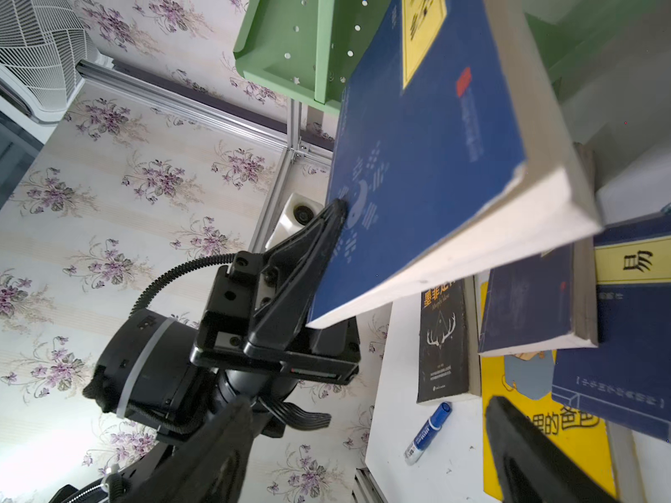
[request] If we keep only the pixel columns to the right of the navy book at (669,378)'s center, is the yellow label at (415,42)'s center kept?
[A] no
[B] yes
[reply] [A]
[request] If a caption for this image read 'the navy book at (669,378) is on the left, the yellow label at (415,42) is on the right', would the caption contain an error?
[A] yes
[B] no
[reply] [A]
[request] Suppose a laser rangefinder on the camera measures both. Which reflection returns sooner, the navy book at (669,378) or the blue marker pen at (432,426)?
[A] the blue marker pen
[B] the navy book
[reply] [B]
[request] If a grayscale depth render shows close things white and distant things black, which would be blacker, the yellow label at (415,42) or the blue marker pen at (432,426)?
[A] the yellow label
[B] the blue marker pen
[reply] [B]
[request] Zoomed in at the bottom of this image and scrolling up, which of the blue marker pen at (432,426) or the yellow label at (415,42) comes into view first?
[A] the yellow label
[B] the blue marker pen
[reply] [B]
